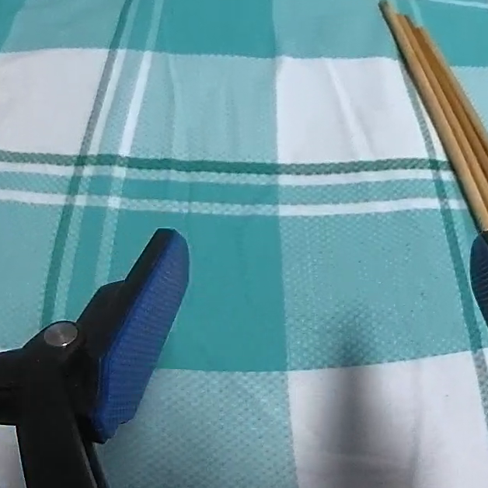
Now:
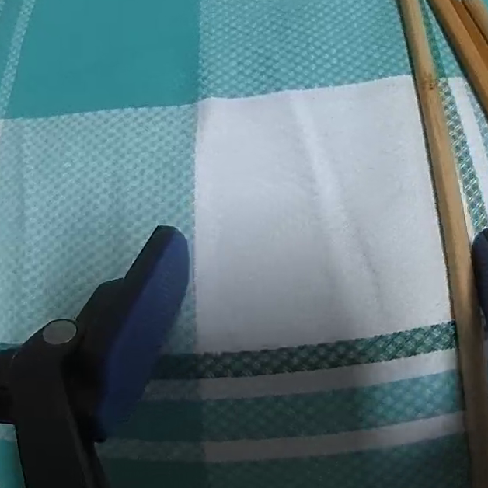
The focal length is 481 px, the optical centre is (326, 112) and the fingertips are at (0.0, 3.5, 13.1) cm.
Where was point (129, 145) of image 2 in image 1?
[237, 72]
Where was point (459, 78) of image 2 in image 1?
[413, 64]
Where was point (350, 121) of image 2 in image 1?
[356, 75]
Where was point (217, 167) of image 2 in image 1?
[288, 88]
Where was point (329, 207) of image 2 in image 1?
[346, 112]
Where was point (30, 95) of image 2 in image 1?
[171, 41]
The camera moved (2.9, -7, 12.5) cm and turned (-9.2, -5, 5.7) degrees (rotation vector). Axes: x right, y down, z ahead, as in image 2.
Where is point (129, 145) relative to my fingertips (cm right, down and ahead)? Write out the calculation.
Same point in image 1: (237, 72)
Lens distortion: large, but it mostly cancels out here
Without the rotation = (237, 72) rotated by (9.2, 5, -5.7) degrees = (271, 1)
Shift in y = 1 - 145 = -144 px
Pixels from centre = 1 - 112 = -111 px
Depth = (focal length * move down - pixels from centre * move ahead) / shift = (481 * (-7) - (-111) * 12.5) / (-144) = (-3367 - (-1387.5)) / (-144) = -1979.5 / (-144) = 13.7 cm
Right of the camera: about -6.0 cm
Down from the camera: about 1.0 cm
From the fingertips = (right, down, depth) - fingertips = (-6.0, 1.0, 13.7) - (0.0, 3.5, 13.1) = (-6.0, -2.5, 0.6) cm
Between the fingers? no
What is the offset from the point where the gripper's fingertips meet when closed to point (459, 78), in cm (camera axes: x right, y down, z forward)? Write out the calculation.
Same point in image 1: (413, 64)
Lens distortion: small
Without the rotation = (413, 64) rotated by (9.2, 5, -5.7) degrees = (451, -29)
Shift in y = -29 - 78 = -107 px
Pixels from centre = -29 - 112 = -141 px
Depth = (focal length * move down - pixels from centre * move ahead) / shift = (481 * (-7) - (-141) * 12.5) / (-107) = (-3367 - (-1762.5)) / (-107) = -1604.5 / (-107) = 15.0 cm
Right of the camera: about 4.3 cm
Down from the camera: about -1.1 cm
From the fingertips = (right, down, depth) - fingertips = (4.3, -1.1, 15.0) - (0.0, 3.5, 13.1) = (4.3, -4.6, 1.9) cm
Between the fingers? no
